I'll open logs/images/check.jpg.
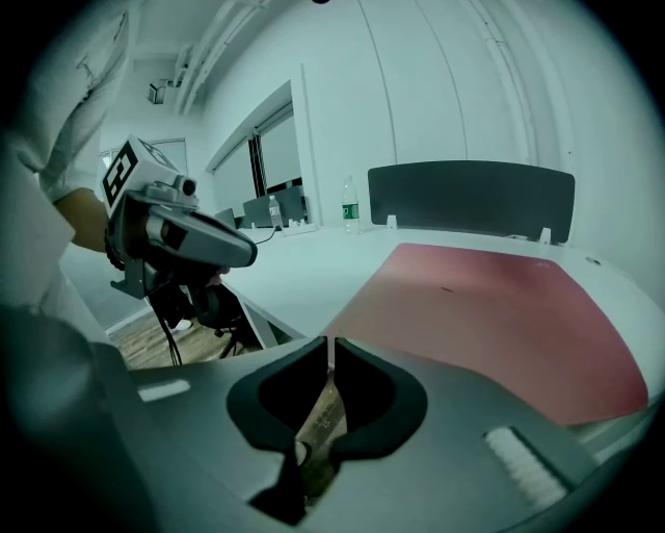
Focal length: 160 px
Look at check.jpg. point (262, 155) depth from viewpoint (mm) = 1283
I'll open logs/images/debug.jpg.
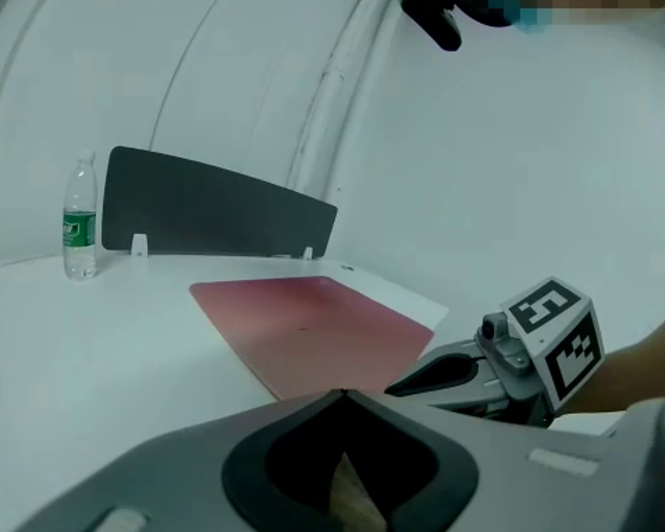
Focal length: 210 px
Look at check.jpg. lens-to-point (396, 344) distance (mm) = 146
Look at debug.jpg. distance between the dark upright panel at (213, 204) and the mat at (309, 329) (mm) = 448
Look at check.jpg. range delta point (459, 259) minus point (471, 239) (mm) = -114
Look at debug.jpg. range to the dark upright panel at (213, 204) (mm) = 540
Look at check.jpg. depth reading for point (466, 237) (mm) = 431
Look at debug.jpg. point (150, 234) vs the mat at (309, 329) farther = point (150, 234)
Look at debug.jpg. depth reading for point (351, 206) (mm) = 1143
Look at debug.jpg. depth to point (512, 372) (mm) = 119
